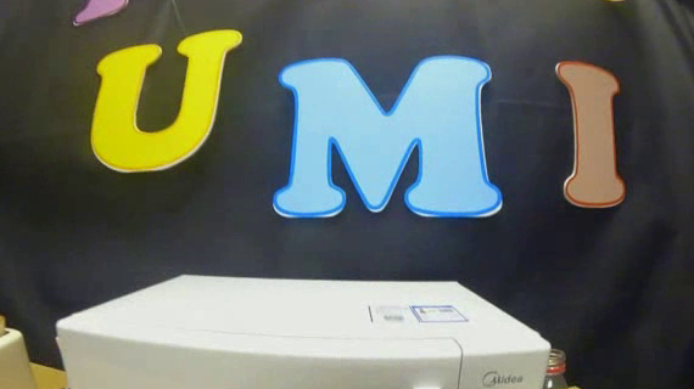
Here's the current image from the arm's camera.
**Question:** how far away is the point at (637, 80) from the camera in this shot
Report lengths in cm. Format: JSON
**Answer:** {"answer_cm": 61.3}

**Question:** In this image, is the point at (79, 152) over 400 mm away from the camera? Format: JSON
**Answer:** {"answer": true}

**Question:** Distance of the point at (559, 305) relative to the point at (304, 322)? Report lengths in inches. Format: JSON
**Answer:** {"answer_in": 18.9}

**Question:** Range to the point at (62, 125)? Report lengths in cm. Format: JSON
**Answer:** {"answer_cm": 65.8}

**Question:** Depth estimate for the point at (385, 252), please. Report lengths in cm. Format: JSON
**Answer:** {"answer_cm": 58.8}

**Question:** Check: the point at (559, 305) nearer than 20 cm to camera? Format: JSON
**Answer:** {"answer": false}

